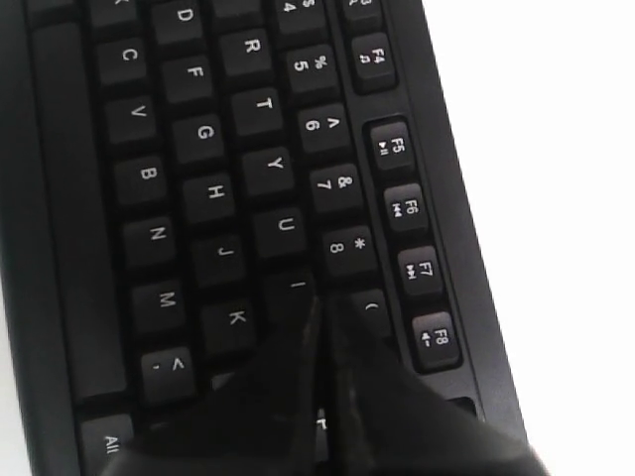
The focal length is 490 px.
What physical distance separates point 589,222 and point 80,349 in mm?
160

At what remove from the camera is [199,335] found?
14.1 cm

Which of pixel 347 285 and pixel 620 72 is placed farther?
pixel 620 72

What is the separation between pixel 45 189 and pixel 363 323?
10.9 centimetres

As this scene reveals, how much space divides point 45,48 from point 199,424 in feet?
0.462

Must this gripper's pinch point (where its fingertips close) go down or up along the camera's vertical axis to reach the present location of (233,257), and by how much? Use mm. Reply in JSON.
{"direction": "up", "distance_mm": 22}

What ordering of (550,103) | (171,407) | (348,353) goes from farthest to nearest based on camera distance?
(550,103)
(171,407)
(348,353)

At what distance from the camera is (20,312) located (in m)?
0.148

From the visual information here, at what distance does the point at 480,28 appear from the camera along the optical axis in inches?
6.50

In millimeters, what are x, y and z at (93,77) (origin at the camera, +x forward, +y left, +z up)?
(152, 69, 43)

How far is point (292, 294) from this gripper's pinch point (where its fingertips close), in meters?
0.026

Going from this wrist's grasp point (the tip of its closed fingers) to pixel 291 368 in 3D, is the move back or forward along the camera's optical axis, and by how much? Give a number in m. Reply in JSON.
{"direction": "back", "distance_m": 0.040}

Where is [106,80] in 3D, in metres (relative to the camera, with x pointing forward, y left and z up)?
(0.151, 0.064, 0.042)

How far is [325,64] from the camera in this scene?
15.0 cm

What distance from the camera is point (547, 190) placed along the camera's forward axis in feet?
0.520

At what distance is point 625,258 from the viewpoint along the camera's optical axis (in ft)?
0.512

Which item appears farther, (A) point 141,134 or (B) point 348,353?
(A) point 141,134

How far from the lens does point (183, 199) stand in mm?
146

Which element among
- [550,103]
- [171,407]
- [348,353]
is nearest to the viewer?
[348,353]

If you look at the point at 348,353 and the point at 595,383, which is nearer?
the point at 348,353

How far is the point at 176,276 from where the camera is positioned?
0.472 feet

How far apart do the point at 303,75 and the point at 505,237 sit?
0.082 metres

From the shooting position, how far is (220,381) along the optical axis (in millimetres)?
139

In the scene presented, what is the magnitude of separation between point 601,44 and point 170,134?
143 millimetres

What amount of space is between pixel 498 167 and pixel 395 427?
4.65 inches

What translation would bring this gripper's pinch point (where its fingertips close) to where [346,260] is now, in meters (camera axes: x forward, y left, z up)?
(0.022, -0.007, 0.021)

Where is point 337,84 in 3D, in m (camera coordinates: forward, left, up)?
(0.149, -0.007, 0.041)
